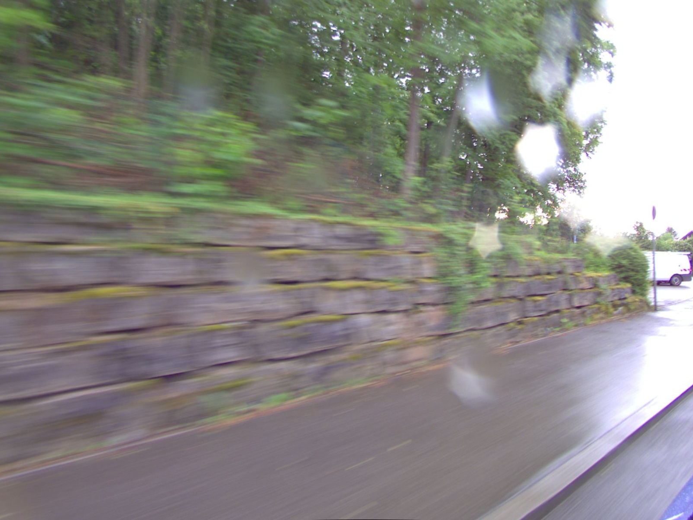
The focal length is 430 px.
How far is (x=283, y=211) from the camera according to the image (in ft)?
15.5

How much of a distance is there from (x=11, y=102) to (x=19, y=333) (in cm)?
177

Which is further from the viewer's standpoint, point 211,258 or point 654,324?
point 654,324

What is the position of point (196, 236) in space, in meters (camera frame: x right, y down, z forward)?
(-1.39, -0.21, 4.08)

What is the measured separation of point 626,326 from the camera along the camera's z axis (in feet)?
27.4

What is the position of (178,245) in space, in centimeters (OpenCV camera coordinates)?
(-150, -12, 393)

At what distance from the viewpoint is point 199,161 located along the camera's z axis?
4494 millimetres

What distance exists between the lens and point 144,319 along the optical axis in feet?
12.0

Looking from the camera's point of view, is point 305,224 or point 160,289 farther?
point 305,224

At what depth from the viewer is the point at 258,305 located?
4.31 metres

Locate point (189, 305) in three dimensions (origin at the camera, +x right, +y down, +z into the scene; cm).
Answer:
(-139, 39, 390)

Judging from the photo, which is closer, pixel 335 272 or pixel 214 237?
pixel 214 237

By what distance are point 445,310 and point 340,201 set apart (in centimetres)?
221

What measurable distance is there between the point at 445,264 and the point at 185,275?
3.74 m

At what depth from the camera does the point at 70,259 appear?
3442 millimetres

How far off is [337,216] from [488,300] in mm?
3217

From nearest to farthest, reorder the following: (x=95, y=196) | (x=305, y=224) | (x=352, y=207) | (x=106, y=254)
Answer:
(x=106, y=254) < (x=95, y=196) < (x=305, y=224) < (x=352, y=207)

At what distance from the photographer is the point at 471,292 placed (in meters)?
6.39

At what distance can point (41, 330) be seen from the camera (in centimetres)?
321

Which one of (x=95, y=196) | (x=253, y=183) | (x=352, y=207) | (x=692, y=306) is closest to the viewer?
(x=95, y=196)

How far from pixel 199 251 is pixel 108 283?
0.85 metres

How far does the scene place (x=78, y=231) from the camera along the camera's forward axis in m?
3.56

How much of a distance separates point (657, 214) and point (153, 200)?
12.7m
